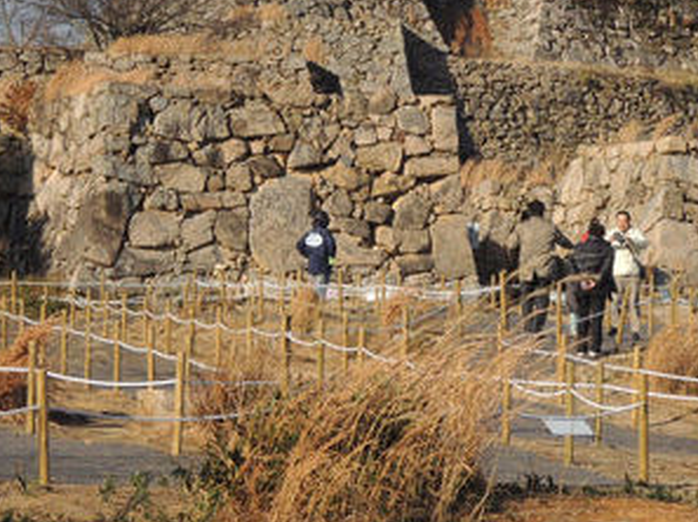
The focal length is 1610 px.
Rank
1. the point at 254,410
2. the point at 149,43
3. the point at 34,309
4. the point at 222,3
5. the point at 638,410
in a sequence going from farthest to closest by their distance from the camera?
the point at 222,3 > the point at 149,43 > the point at 34,309 > the point at 638,410 > the point at 254,410

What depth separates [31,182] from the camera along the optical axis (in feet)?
75.0

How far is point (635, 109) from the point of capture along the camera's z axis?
32629mm

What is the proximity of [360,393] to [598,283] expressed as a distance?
815cm

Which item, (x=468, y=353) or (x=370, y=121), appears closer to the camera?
(x=468, y=353)

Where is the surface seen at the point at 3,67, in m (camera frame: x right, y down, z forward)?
(-5.53, -3.13, 26.32)

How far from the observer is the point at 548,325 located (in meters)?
17.5

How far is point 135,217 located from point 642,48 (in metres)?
19.2

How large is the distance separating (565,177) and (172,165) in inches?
276

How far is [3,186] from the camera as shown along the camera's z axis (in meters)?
23.2

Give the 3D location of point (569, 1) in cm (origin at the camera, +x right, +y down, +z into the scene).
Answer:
(496, -584, 3578)

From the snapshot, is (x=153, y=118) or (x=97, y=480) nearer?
(x=97, y=480)

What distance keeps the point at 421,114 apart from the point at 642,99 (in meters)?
13.0

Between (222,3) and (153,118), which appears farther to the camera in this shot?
(222,3)

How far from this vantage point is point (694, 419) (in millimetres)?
13771

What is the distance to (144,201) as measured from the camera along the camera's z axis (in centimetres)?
2001

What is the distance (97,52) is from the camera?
1042 inches

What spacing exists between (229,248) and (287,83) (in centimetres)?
547

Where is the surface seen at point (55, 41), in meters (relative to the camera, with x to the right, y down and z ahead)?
(-6.13, -4.61, 34.15)

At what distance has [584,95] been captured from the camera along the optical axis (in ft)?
106

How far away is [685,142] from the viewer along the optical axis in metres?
21.3

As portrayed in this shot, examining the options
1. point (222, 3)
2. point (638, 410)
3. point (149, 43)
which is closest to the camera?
point (638, 410)

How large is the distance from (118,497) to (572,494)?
2.55 meters
